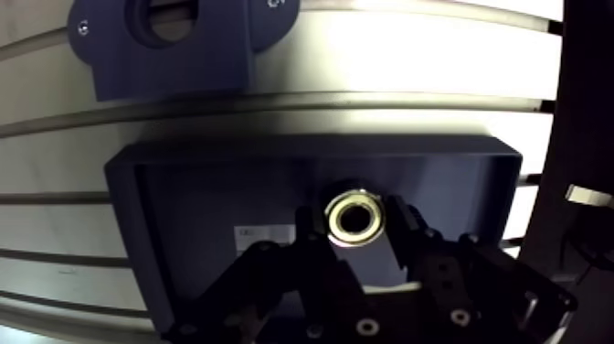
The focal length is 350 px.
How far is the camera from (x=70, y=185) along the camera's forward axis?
0.614 feet

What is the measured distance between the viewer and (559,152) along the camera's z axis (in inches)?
46.15

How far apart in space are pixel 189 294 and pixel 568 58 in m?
1.470

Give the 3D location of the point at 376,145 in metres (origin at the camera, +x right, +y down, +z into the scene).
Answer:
(0.039, -0.014, 0.163)

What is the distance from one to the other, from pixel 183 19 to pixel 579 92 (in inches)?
60.64

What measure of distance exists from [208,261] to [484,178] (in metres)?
0.171

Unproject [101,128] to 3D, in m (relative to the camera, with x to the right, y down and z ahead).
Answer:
(-0.107, -0.026, 0.174)

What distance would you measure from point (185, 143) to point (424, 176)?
12.9 cm

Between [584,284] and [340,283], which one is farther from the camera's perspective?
[584,284]

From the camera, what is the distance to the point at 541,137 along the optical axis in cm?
18.0

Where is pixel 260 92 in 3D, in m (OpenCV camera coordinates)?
(-0.016, -0.041, 0.169)

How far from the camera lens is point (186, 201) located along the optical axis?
0.187m

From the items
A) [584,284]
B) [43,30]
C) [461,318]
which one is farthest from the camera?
[584,284]

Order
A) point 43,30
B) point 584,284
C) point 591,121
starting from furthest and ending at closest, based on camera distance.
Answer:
point 584,284 > point 591,121 > point 43,30

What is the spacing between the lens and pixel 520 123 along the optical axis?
0.177 m

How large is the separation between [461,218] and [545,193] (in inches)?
57.72

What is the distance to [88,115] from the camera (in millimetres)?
175

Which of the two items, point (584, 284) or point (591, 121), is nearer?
point (591, 121)

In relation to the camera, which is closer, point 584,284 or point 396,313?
point 396,313

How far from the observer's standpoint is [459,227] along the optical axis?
0.198 m

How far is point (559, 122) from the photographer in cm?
111.4

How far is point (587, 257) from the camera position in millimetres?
1433

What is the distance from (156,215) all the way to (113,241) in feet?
0.149
